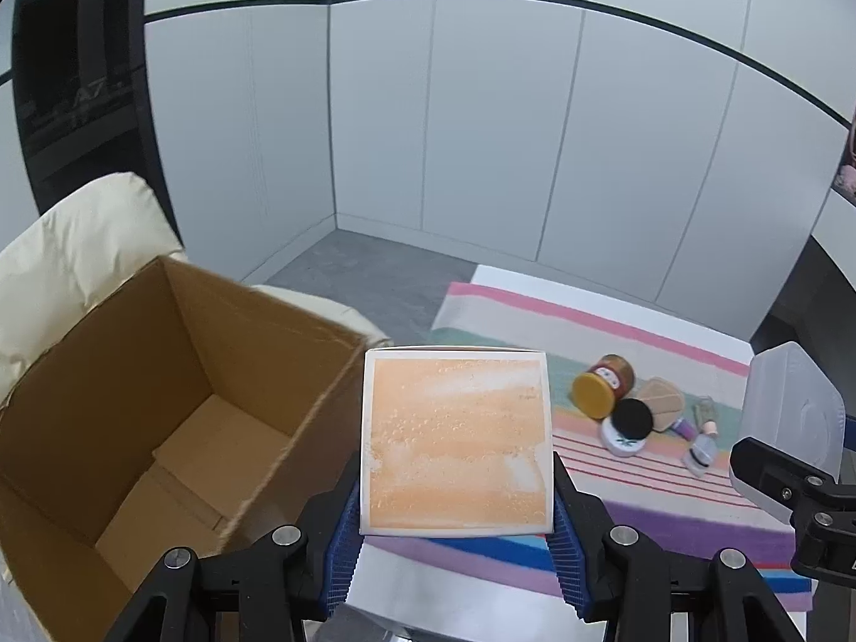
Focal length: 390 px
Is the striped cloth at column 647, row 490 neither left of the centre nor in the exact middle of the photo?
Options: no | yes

yes

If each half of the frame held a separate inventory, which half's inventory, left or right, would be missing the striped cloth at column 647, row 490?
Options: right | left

left

